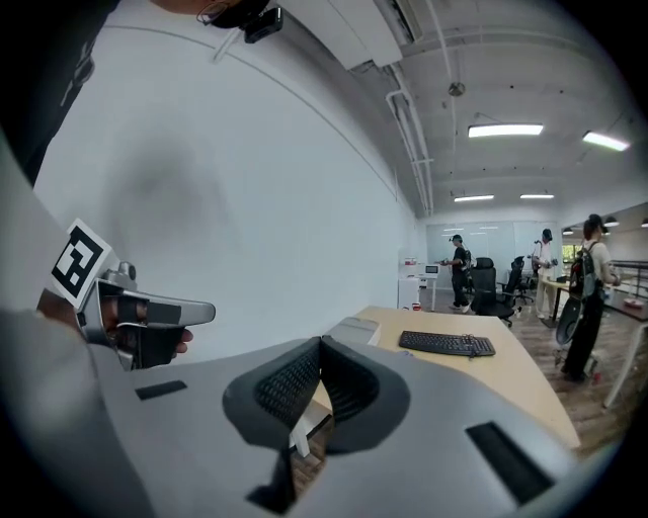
> Compare the depth of the spot at (x=288, y=285) and the spot at (x=372, y=287); which is closer to the camera?
[A] the spot at (x=288, y=285)
[B] the spot at (x=372, y=287)
A
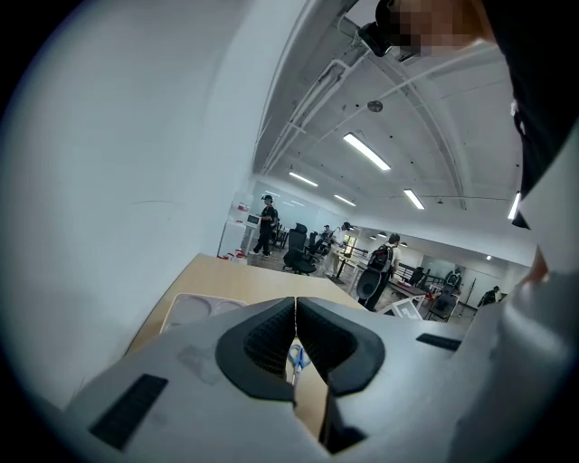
> Compare the depth of the spot at (x=241, y=236) and the spot at (x=392, y=230); which is closer to the camera?
[A] the spot at (x=241, y=236)
[B] the spot at (x=392, y=230)
A
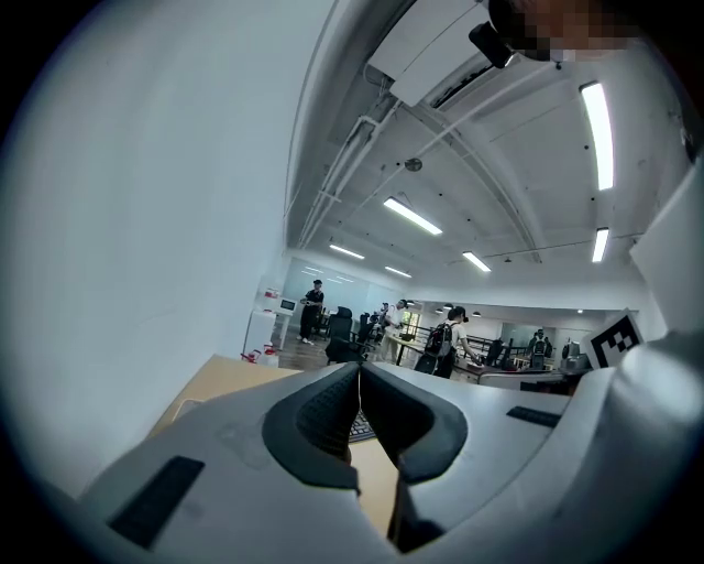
> Compare the depth of the spot at (x=221, y=191) and the spot at (x=354, y=133); which is closer to the camera?
[A] the spot at (x=221, y=191)
[B] the spot at (x=354, y=133)
A
